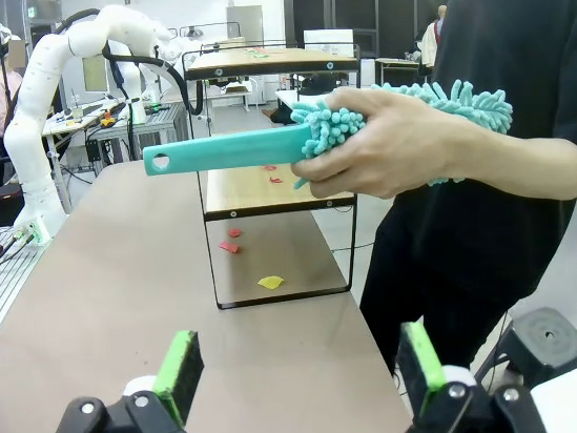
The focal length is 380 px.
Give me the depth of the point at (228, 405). 39.2 cm from the camera.
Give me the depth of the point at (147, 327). 52.2 cm from the camera.
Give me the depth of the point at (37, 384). 41.8 cm from the camera.
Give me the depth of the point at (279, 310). 53.1 cm from the camera.
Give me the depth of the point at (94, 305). 57.7 cm from the camera.
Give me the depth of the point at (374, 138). 28.9 cm from the camera.
